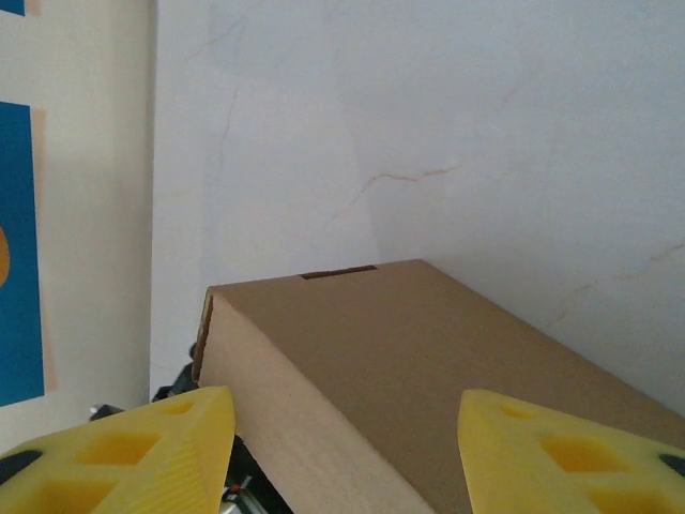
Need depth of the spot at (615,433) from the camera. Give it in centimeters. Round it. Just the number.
7
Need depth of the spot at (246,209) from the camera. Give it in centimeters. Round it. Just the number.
44
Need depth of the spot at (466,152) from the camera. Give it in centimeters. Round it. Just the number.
26
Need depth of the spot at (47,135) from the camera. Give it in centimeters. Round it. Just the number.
56
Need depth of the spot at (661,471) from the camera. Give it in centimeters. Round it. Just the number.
6
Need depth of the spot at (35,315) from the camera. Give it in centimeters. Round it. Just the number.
59
